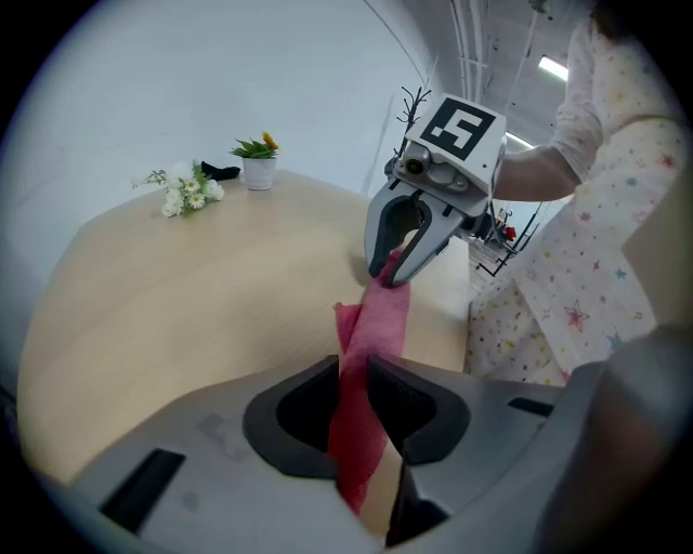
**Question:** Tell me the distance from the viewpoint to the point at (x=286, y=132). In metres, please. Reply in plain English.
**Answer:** The z-distance from the camera to the point at (x=286, y=132) is 0.673 m.

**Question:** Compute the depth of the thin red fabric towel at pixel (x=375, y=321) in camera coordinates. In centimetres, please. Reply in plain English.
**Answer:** Along the camera's viewing axis, the thin red fabric towel at pixel (x=375, y=321) is 14.4 cm out.

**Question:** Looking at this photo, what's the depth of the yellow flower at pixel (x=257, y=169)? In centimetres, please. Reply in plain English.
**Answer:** The z-distance from the camera to the yellow flower at pixel (x=257, y=169) is 38.7 cm.

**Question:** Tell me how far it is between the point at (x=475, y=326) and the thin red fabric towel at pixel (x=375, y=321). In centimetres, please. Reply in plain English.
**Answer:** A string stretched from the point at (x=475, y=326) to the thin red fabric towel at pixel (x=375, y=321) would measure 15.5 cm.

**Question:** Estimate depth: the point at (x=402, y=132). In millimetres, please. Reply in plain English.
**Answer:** Measured from the camera, the point at (x=402, y=132) is 1396 mm away.

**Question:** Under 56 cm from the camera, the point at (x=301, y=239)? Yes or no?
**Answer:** Yes.

